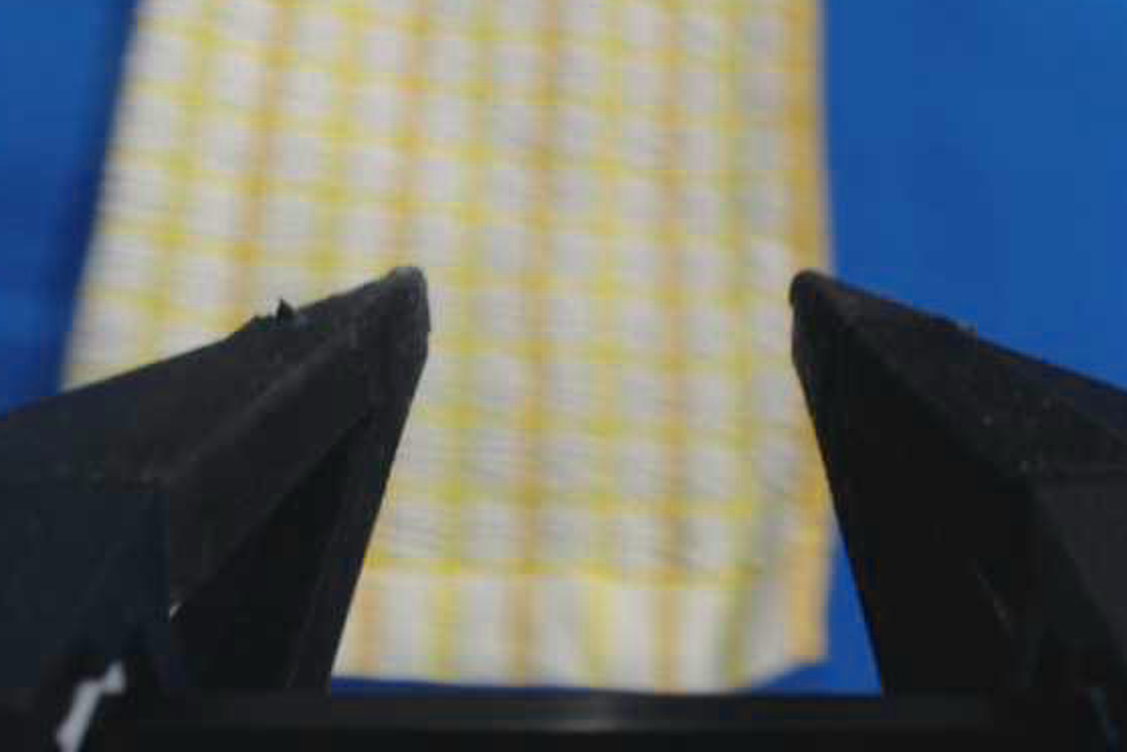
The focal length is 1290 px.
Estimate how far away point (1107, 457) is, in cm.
8.7
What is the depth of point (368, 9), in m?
0.26
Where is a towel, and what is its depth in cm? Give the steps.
Position in the image: (479, 184)
Endpoints: (93, 236), (821, 236)
Apparent span = 821 − 93 = 728 px
Real span ≈ 13.9 cm
Depth = focal length × real span ÷ apparent span = 1290 × 13.9 ÷ 728 = 24.6 cm
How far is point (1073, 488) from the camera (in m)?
0.08
